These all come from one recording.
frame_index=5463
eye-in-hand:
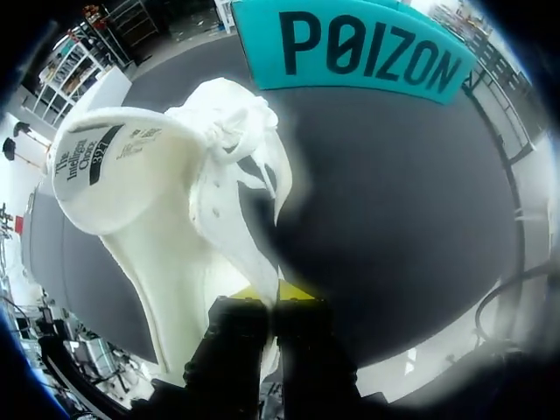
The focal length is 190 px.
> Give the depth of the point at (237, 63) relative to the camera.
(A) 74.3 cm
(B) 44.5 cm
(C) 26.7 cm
(C)
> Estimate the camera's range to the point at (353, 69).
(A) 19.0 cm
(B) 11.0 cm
(A)
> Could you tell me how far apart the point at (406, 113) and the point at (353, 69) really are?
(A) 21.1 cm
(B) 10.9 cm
(B)
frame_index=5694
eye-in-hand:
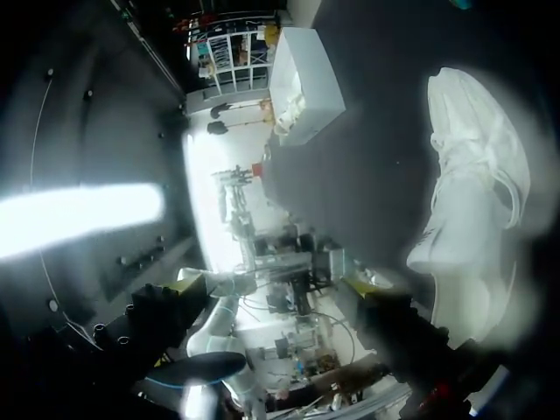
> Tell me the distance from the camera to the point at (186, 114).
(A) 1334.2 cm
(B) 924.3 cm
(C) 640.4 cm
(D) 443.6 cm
(D)
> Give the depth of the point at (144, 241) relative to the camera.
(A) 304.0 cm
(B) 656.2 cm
(A)
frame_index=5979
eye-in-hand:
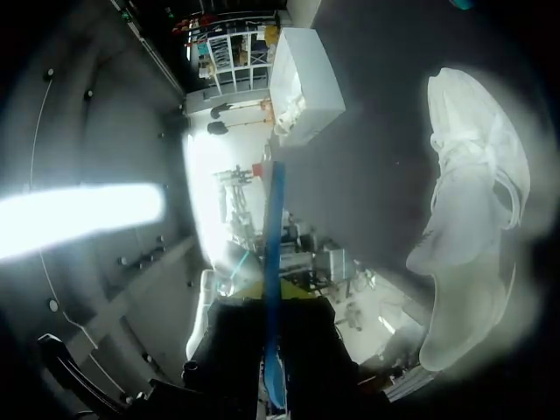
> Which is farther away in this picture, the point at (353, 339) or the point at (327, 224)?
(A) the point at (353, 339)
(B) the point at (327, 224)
(A)
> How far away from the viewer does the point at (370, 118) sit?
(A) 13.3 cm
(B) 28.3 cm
(B)
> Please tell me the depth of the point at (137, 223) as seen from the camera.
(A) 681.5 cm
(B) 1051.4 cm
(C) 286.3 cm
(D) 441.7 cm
(C)
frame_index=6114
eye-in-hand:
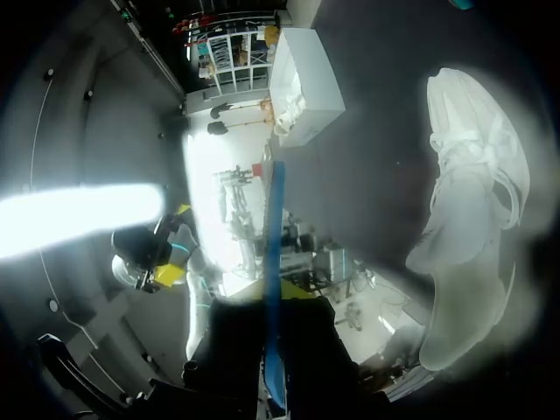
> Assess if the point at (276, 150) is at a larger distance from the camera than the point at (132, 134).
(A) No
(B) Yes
(A)
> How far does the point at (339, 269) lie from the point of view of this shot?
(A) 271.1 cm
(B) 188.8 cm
(B)
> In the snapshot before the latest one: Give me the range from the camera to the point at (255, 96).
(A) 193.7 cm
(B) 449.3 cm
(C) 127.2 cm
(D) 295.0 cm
(B)
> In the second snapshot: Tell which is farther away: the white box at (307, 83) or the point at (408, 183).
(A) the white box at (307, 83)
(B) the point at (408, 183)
(A)
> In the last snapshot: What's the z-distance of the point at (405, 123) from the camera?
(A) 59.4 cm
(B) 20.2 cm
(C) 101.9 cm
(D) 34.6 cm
(B)
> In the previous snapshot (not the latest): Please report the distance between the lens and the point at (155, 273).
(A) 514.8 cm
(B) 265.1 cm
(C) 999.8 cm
(B)
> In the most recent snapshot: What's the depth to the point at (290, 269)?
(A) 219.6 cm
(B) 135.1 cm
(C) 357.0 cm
(A)
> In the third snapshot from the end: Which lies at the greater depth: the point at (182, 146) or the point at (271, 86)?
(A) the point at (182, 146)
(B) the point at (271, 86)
(A)
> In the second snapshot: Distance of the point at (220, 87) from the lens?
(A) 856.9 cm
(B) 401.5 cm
(B)
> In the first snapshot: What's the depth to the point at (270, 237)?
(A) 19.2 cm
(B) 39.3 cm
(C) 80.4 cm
(A)
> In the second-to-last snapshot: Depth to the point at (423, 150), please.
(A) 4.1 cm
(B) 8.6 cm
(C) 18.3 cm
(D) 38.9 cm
(C)
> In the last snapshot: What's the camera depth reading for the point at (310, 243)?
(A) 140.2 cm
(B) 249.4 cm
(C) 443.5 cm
(B)
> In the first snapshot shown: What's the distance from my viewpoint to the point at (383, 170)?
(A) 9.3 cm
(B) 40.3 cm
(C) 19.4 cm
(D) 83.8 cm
(C)
